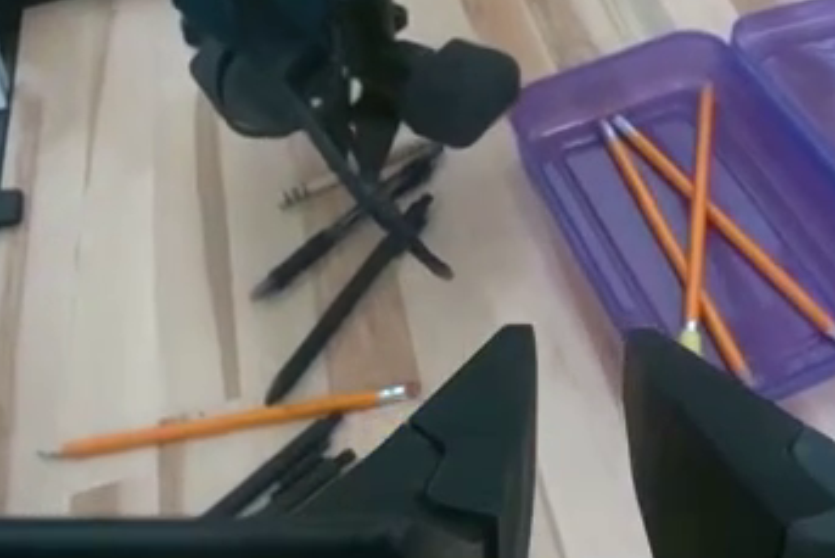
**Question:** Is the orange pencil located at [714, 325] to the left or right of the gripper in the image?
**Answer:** right

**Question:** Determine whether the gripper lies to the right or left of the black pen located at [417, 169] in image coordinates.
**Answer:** right

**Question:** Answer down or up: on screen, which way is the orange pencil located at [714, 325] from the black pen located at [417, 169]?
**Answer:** down

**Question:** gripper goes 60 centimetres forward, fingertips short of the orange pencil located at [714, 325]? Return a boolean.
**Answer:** false

